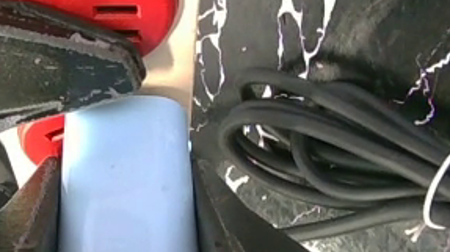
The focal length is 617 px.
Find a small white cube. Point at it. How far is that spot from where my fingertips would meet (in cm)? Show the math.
Where the fingertips would meet: pixel (129, 172), depth ≈ 14.9 cm
Small white cube: pixel (127, 244), depth ≈ 10.9 cm
Forward = object depth − fingertip depth = 10.9 − 14.9 = -4.0 cm
Right of the fingertips ≈ 0.0 cm
Down from the fingertips ≈ 0.8 cm
Straight-line distance = √(forward² + right² + down²) = √((-4.0)² + 0.0² + 0.8²) = 4.1 cm
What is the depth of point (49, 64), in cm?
11.3
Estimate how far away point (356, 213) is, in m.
0.236
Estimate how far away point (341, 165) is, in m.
0.248
